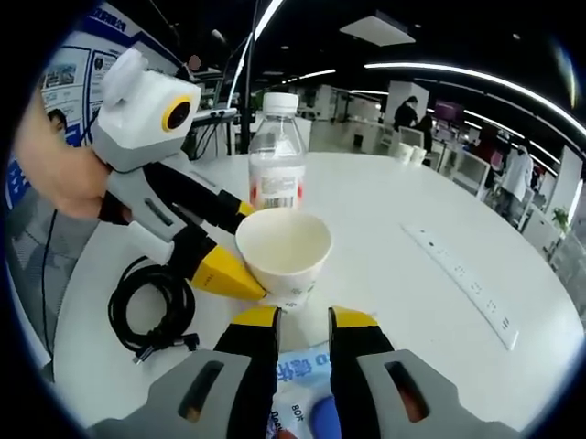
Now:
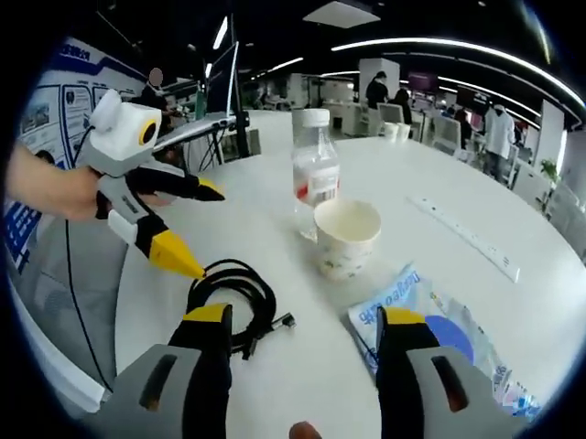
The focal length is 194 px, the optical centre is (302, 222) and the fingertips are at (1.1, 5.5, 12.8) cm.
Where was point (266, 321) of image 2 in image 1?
[170, 332]
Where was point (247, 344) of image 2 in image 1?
[143, 347]
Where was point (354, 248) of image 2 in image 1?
[277, 280]
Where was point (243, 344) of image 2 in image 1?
[141, 346]
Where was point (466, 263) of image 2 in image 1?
[456, 321]
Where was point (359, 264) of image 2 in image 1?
[291, 301]
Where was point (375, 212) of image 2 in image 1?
[327, 236]
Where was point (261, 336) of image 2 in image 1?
[161, 347]
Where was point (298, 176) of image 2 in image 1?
[250, 174]
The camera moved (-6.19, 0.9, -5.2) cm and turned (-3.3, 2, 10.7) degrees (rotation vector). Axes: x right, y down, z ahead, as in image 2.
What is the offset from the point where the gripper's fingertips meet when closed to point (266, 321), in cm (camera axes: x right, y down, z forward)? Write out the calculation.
Same point in image 1: (170, 332)
Lens distortion: too large to triangulate
Estimated depth ≈ 17.1 cm
Right of the camera ≈ -3.6 cm
Down from the camera ≈ 9.8 cm
From the fingertips = (right, down, depth) - fingertips = (-3.6, 9.8, 17.1) - (1.1, 5.5, 12.8) = (-4.7, 4.3, 4.3) cm
Would the fingertips close on that exact spot? no
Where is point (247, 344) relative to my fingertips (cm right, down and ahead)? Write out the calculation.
Same point in image 1: (143, 347)
Lens distortion: too large to triangulate
Estimated depth ≈ 14.7 cm
Right of the camera ≈ -5.0 cm
Down from the camera ≈ 11.2 cm
From the fingertips = (right, down, depth) - fingertips = (-5.0, 11.2, 14.7) - (1.1, 5.5, 12.8) = (-6.1, 5.7, 1.9) cm
Would the fingertips close on that exact spot? no
